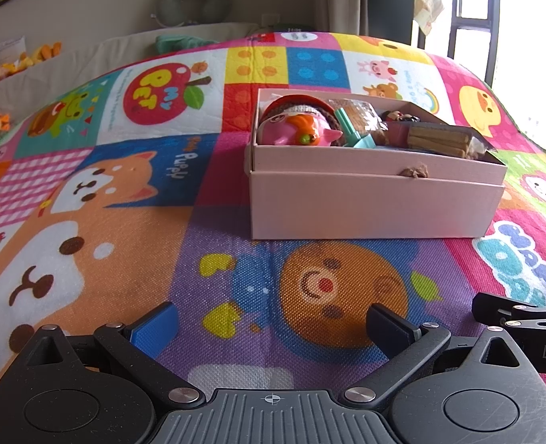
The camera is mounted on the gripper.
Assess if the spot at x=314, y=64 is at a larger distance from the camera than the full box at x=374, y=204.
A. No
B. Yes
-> B
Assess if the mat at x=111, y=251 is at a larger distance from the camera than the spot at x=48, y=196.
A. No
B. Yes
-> A
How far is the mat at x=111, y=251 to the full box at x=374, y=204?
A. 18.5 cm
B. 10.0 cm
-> A
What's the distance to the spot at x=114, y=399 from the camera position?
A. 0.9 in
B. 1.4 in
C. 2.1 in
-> C
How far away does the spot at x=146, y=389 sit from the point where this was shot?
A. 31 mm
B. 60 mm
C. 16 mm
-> B
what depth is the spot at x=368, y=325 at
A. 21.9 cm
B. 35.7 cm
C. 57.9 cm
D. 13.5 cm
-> D
